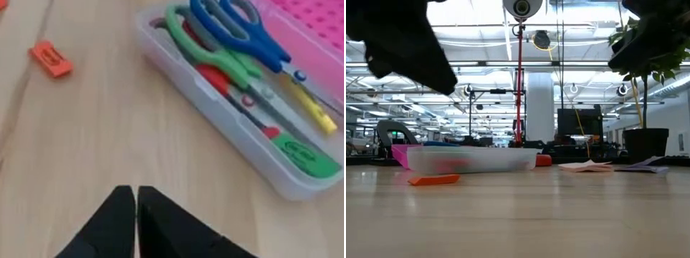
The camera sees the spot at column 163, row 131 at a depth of 0.329 meters.
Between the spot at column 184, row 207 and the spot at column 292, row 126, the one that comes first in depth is the spot at column 184, row 207.
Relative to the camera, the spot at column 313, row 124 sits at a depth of 0.358 meters.
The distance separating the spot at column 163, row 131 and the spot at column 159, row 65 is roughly 0.070 meters.
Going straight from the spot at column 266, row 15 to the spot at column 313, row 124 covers 0.116 meters.
